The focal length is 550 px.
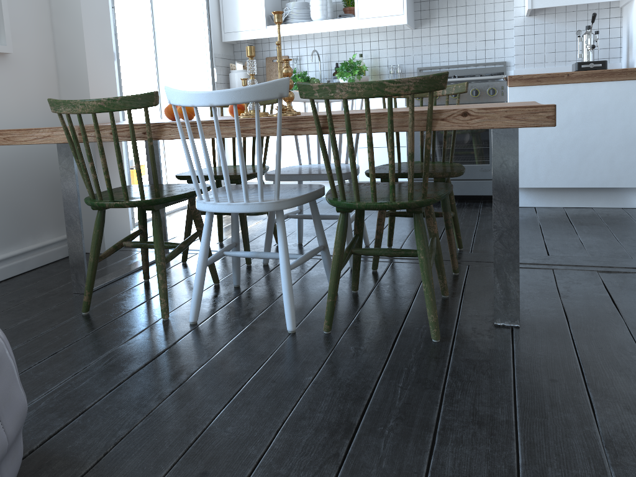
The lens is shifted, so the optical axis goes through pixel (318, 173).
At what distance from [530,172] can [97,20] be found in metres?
2.79

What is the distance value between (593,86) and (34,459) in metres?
3.41

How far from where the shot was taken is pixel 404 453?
117 centimetres

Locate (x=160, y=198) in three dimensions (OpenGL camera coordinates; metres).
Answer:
(-0.58, -0.09, -2.00)

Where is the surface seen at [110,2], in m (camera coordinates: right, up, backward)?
(-1.21, 1.00, -3.21)

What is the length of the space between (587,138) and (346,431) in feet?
9.36

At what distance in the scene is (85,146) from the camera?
196 cm

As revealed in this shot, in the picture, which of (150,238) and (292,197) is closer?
(292,197)

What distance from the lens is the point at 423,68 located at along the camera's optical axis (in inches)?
178

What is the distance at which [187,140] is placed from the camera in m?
14.3

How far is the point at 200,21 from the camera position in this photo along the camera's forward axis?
46.4ft

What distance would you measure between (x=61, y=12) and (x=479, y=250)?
249cm

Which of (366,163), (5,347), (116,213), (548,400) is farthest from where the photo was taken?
(366,163)

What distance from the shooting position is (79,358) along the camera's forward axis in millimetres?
1712

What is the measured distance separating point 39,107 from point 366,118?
6.59ft

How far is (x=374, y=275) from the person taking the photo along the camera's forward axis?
7.85 feet

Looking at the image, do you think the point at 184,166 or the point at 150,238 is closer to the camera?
the point at 150,238

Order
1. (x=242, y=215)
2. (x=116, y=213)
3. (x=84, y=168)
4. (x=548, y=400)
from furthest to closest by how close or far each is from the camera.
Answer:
(x=116, y=213) > (x=242, y=215) > (x=84, y=168) > (x=548, y=400)

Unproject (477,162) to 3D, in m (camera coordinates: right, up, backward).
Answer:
(1.12, 0.08, -3.86)

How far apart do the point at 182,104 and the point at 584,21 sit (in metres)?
3.36

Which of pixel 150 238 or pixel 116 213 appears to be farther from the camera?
pixel 150 238

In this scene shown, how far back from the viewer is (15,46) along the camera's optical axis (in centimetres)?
270

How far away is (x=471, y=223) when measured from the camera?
3278mm
